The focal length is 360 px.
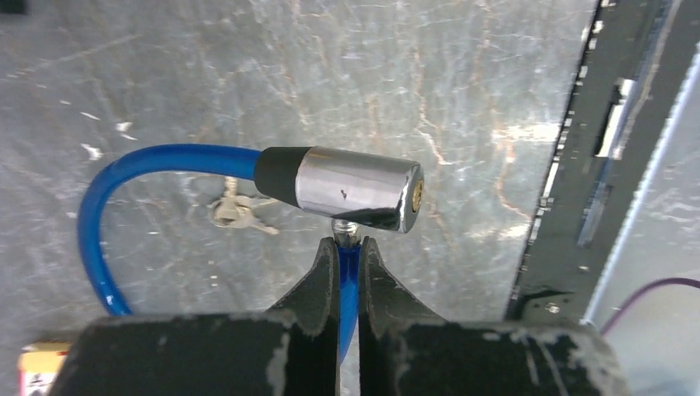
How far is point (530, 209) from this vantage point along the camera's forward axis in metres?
0.34

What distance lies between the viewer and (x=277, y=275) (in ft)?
0.95

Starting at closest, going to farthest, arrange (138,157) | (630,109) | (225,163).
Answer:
(225,163) < (138,157) < (630,109)

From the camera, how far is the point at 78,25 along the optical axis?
0.19 m

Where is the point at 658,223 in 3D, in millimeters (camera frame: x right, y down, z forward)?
(336, 27, 392)

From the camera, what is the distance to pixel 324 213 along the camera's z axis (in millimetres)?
125

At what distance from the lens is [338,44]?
0.23m

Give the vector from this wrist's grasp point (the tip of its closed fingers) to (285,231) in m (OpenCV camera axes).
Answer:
(-0.052, 0.006, 0.127)

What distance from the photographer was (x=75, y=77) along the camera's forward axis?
0.20 m

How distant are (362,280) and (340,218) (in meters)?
0.03

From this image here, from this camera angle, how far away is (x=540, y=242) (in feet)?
1.17

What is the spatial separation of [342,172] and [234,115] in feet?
0.47

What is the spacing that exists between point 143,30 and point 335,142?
131mm

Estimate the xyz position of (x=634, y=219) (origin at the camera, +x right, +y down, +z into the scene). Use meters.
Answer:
(0.298, 0.021, 0.377)

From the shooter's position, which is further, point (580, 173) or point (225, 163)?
point (580, 173)

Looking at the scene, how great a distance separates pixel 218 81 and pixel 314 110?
0.06 metres

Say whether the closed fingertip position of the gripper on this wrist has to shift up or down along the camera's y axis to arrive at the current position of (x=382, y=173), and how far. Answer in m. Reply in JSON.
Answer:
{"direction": "up", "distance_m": 0.027}

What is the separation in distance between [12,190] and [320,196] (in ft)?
0.71

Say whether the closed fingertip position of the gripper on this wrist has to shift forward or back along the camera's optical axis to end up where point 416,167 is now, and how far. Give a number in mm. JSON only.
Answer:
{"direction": "back", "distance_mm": 31}

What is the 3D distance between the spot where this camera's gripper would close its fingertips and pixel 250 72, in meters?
0.14

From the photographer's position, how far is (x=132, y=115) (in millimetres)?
215

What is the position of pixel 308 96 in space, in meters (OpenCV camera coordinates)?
(-0.032, -0.069, 0.238)

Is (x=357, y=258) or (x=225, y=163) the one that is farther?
(x=225, y=163)

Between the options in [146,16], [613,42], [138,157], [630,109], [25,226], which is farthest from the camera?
[630,109]

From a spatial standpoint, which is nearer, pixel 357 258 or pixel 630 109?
pixel 357 258

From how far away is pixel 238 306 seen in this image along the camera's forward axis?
0.29m
